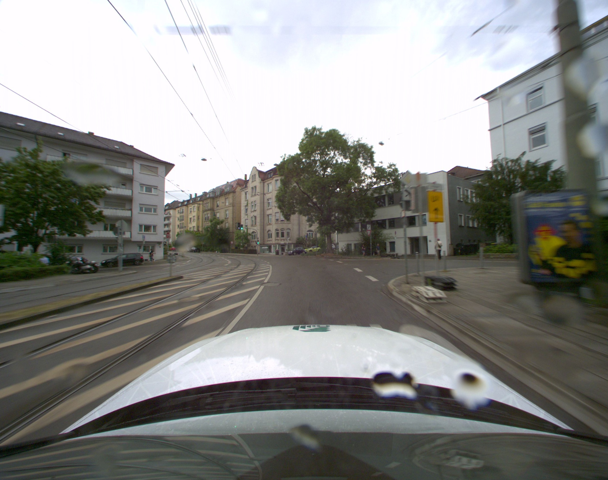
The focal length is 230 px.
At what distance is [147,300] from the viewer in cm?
646

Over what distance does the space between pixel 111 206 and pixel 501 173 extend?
45694 mm

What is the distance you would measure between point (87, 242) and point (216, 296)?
33.0 m

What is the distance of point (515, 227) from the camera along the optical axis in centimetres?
457

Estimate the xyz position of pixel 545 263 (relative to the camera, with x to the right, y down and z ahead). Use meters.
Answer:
(4.61, 0.48, 4.43)

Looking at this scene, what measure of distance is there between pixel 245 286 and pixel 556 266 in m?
8.06

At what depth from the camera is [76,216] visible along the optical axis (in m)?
18.8

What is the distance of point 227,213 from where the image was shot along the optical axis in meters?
67.4

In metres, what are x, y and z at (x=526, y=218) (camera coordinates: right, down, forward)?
(4.33, -0.39, 4.51)

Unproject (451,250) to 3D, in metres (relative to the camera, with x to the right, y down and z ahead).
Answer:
(16.41, 1.38, 26.02)

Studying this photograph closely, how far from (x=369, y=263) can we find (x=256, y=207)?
43.7 metres

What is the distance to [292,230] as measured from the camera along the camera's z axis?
167 ft

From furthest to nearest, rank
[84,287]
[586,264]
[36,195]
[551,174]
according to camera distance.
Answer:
[551,174] → [36,195] → [84,287] → [586,264]

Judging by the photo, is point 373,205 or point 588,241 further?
point 373,205

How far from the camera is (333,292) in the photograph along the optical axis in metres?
6.93

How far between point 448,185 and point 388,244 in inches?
392

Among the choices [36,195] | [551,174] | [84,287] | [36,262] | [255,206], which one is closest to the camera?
[84,287]

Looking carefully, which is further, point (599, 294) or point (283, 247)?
point (283, 247)

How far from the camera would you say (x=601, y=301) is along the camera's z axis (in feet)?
14.2

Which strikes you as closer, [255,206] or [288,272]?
[288,272]

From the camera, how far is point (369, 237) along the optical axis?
2859 centimetres

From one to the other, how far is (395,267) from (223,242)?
57.6 meters

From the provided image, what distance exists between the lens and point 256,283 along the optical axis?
8813mm
